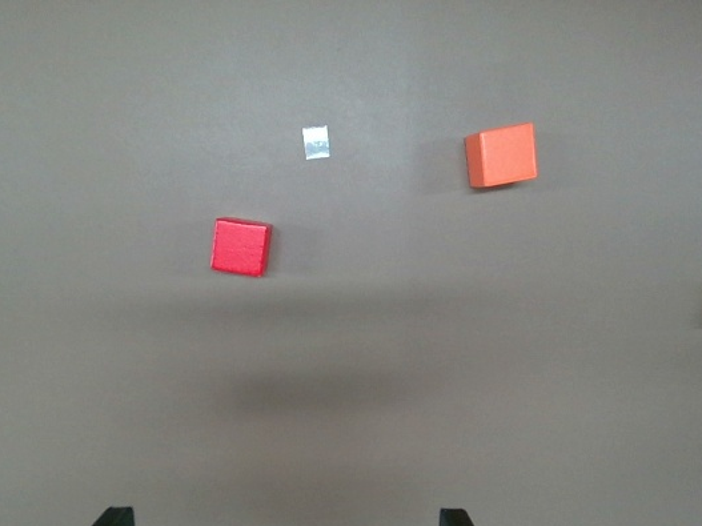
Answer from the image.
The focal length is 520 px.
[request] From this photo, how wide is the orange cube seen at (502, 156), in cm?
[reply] The orange cube seen at (502, 156): about 6.3 cm.
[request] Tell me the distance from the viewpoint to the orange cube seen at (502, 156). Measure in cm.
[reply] Roughly 46.4 cm from the viewpoint.
